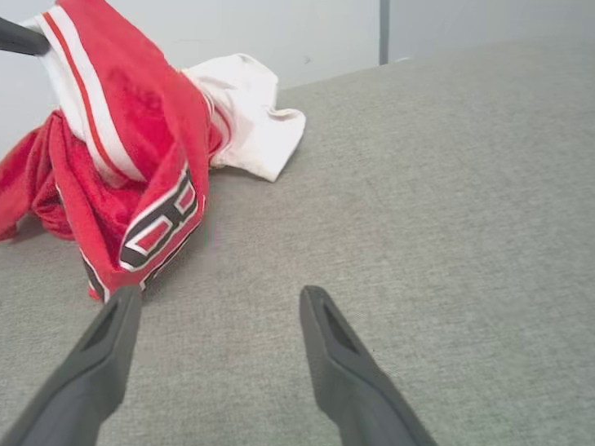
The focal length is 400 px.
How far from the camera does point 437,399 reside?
0.169m

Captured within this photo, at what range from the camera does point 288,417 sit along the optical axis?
166mm

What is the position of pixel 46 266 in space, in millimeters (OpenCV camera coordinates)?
(-161, 28, 235)

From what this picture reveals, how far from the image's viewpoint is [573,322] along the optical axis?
19.0 cm

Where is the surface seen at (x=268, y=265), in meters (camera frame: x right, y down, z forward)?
(-0.016, 0.023, 0.221)

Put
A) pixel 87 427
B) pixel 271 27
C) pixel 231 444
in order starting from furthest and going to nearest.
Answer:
pixel 271 27
pixel 231 444
pixel 87 427

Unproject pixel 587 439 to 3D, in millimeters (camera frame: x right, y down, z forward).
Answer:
(100, 76, 158)

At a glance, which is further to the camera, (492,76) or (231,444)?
(492,76)

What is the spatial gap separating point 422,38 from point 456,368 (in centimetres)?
57.2

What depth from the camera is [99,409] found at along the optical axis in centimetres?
7.3

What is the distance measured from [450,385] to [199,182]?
0.144 metres

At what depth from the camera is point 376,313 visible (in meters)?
0.197

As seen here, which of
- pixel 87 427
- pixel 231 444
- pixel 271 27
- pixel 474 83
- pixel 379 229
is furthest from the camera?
pixel 271 27

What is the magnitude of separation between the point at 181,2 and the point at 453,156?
41.3 cm

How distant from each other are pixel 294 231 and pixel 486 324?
102mm

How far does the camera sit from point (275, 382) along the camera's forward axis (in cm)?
17.6

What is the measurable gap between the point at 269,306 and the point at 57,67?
16.5 centimetres

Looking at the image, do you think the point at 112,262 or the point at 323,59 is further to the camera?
the point at 323,59

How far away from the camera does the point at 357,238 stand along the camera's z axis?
231 millimetres

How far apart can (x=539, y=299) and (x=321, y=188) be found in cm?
12.5

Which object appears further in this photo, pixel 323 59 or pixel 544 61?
pixel 323 59

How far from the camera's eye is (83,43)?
0.632ft

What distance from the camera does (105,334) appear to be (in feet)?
0.272
